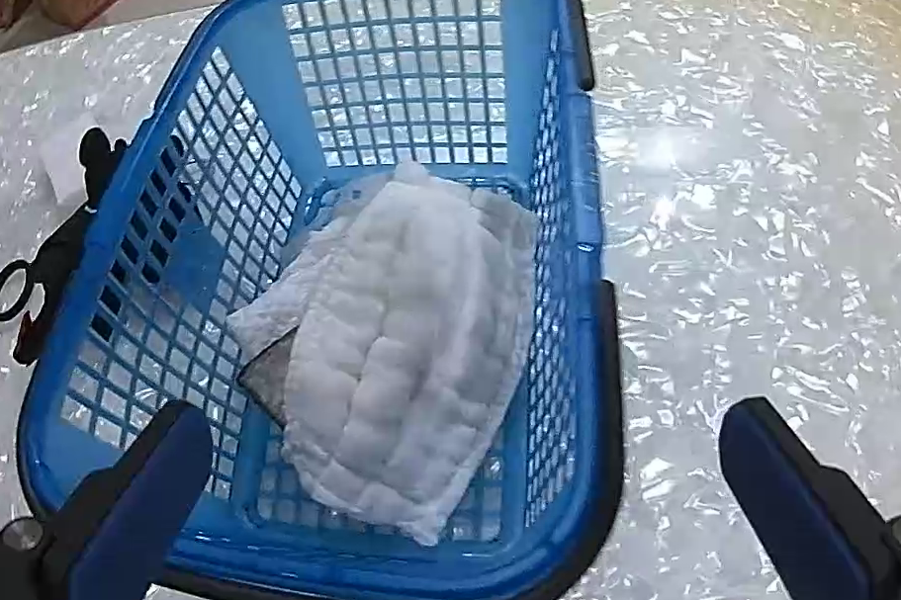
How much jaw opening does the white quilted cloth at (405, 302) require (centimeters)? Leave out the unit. 11.8
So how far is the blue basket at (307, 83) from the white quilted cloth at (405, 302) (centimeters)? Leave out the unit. 14.5
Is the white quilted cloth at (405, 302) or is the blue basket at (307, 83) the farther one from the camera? blue basket
